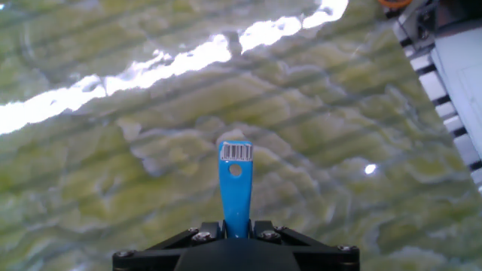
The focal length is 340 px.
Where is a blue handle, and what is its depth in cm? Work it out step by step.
Position in the image: (235, 150)
Endpoints: (221, 189), (251, 189)
Span in the image = 251 - 221 = 30 px
True span ≈ 1.4 cm
Distance = focal length × true span / span in the image = 340 × 1.4 / 30 = 15.9 cm
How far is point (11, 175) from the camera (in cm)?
37.1
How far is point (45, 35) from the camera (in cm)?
40.6
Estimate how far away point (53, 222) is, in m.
0.359
